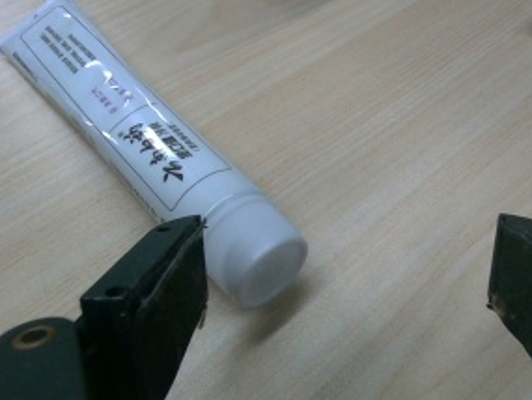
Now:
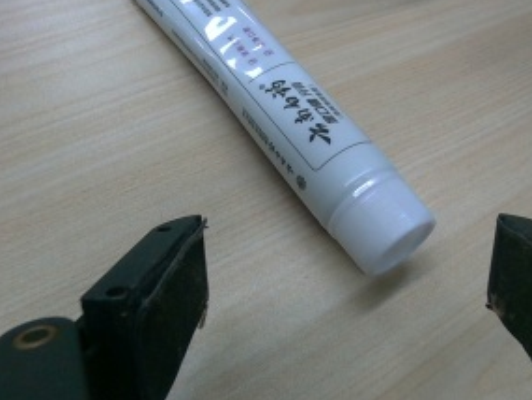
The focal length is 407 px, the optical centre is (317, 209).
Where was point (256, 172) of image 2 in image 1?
[141, 220]
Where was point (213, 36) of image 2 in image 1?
[78, 92]
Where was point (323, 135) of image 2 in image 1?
[176, 172]
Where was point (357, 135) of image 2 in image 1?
[213, 165]
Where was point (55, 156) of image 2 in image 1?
out of view
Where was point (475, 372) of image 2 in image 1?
[376, 390]
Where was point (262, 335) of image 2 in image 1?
hidden
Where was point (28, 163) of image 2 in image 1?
out of view
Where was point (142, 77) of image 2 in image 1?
[27, 145]
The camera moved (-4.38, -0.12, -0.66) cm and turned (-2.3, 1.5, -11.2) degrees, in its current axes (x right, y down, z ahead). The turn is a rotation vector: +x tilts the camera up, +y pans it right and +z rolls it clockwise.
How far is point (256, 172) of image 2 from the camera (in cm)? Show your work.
Same point in image 1: (141, 220)
Lens distortion: small
With the camera's turn undone = (141, 220) rotated by (2.3, -1.5, 11.2) degrees = (131, 168)
Disparity in x = 131 - 256 = -125 px
Pixels from centre = 131 - 317 = -186 px
Depth = (focal length * move right - pixels from centre * move ahead) / disparity = (407 * (-4.38) - (-186) * (-0.66)) / (-125) = (-1782.66 - 122.76) / (-125) = -1905.42 / (-125) = 15.2 cm
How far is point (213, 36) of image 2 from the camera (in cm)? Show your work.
Same point in image 1: (78, 92)
Lens distortion: small
With the camera's turn undone = (78, 92) rotated by (2.3, -1.5, 11.2) degrees = (90, 25)
Disparity in x = 90 - 213 = -123 px
Pixels from centre = 90 - 317 = -227 px
Depth = (focal length * move right - pixels from centre * move ahead) / disparity = (407 * (-4.38) - (-227) * (-0.66)) / (-123) = (-1782.66 - 149.82) / (-123) = -1932.48 / (-123) = 15.7 cm
